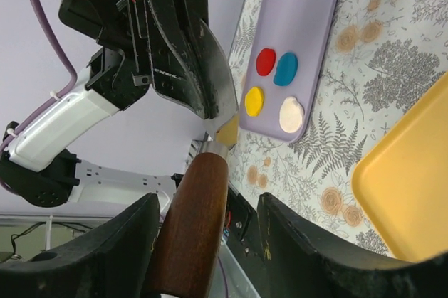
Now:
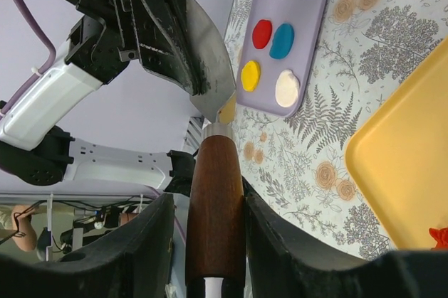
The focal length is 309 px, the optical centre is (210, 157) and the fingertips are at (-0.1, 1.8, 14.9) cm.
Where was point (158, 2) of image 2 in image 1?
[174, 29]
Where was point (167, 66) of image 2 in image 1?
[179, 91]
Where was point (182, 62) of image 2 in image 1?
[195, 87]
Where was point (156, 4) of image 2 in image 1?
[172, 31]
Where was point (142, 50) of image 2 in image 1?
[155, 75]
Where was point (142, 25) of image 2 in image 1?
[157, 51]
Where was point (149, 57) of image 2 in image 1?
[163, 82]
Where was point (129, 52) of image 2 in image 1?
[143, 77]
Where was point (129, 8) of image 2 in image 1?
[146, 34]
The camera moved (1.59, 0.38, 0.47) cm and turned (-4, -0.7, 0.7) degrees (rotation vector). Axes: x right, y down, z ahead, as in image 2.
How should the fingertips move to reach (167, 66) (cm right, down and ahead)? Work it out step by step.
In image 1: (179, 91)
Lens distortion: too large to triangulate
Depth ≈ 27.2 cm
Right of the camera = (x − centre x) × depth / focal length = (167 − 210) × 27.2 / 309 = -3.8 cm
Down from the camera = (y − centre y) × depth / focal length = (66 − 157) × 27.2 / 309 = -8.0 cm
Offset = (right, down, depth) − fingertips = (-3.8, -8.0, 27.2) − (-0.1, 1.8, 14.9) = (-3.7, -9.8, 12.3) cm
Between the fingers? no
